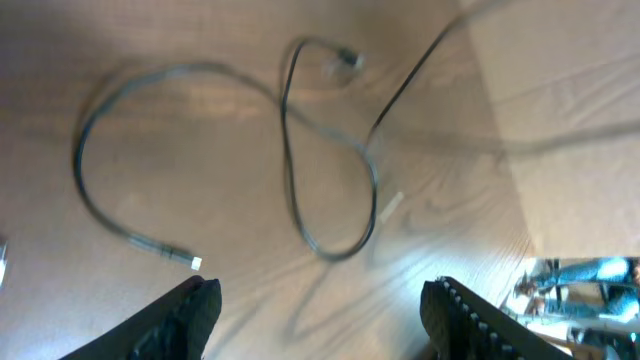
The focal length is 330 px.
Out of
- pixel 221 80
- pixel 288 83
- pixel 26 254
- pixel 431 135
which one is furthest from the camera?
pixel 431 135

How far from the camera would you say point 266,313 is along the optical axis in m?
0.312

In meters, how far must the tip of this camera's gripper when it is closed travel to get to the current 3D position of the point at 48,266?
0.218

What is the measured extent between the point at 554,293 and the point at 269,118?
3.464 m

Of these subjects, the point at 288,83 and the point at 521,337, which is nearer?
the point at 521,337

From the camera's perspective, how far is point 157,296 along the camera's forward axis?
0.830 feet

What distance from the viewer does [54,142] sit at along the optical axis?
227 millimetres

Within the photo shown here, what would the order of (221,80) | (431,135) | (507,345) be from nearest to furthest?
(507,345), (221,80), (431,135)

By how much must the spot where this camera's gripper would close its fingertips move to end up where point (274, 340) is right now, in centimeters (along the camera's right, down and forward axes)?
(-4.6, 12.1, 21.7)

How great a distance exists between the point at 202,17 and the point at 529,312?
3309 millimetres

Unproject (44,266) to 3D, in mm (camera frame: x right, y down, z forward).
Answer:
(-184, 57, 213)

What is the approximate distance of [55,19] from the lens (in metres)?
0.240

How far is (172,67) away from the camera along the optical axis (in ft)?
0.957

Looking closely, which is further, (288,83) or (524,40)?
(524,40)

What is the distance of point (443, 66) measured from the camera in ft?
2.155

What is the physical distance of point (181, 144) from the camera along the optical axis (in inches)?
11.24

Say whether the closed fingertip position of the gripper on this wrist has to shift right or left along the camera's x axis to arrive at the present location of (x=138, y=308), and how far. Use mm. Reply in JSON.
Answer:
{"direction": "left", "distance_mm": 138}

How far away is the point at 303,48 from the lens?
0.405 meters

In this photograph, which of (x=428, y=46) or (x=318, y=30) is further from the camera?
(x=428, y=46)

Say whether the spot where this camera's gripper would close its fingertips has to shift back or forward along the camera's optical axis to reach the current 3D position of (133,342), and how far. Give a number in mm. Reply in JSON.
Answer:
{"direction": "back", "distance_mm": 36}

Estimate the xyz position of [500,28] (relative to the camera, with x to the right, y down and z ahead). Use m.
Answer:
(0.407, -0.349, 0.737)

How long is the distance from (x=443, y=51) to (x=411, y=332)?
1.776 feet

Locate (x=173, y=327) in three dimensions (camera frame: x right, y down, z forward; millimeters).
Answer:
(-34, 34, 74)

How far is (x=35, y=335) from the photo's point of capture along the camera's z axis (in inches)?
8.06

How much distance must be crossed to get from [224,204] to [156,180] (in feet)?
0.204

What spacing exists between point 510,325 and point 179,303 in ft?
0.241

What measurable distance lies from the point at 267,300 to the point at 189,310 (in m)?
0.248
